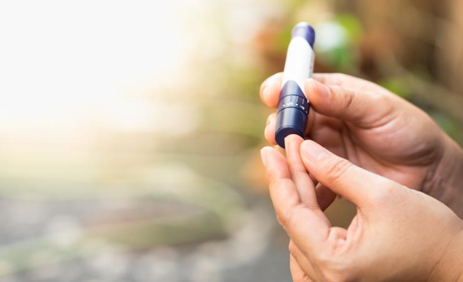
What's the distance to the lancing device from the camera position?
Answer: About 0.513 meters from the camera.
